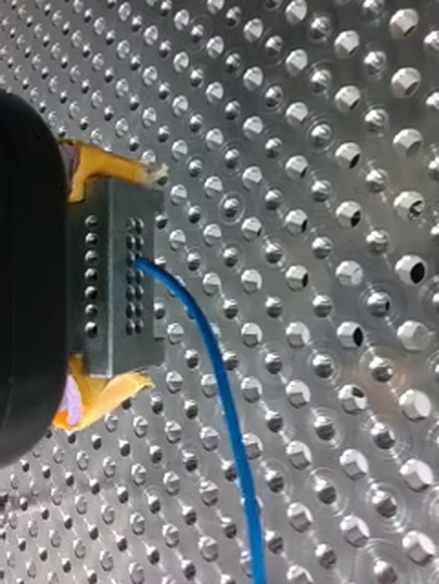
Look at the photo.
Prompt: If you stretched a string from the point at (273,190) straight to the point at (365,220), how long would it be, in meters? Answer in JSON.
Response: {"estimate_m": 0.039}

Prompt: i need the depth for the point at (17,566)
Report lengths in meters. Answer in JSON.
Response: {"estimate_m": 0.293}

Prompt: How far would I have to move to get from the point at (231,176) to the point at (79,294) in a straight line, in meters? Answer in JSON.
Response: {"estimate_m": 0.120}

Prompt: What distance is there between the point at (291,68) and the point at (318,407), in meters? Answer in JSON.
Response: {"estimate_m": 0.122}

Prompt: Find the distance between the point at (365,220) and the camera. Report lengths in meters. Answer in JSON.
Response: {"estimate_m": 0.179}

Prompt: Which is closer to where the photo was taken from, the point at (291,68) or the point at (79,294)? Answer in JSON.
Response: {"estimate": "point at (79,294)"}

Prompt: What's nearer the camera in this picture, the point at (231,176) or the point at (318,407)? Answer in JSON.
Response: {"estimate": "point at (318,407)"}

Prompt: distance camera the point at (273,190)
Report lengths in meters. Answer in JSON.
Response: {"estimate_m": 0.203}

